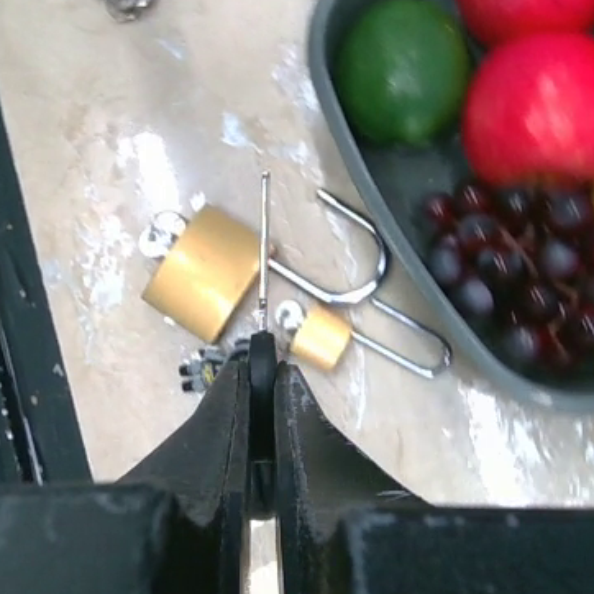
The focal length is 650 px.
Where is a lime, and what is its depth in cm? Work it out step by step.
Pixel: (401, 69)
Opposite edges: (378, 142), (426, 0)
Size in the image = √((426 − 378)² + (142 − 0)²) = 150 px
True size ≈ 7.4 cm
Distance from the camera = focal length × true size / size in the image = 650 × 7.4 / 150 = 32.1 cm
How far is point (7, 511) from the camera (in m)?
0.033
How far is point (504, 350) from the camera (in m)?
0.302
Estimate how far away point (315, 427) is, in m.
0.102
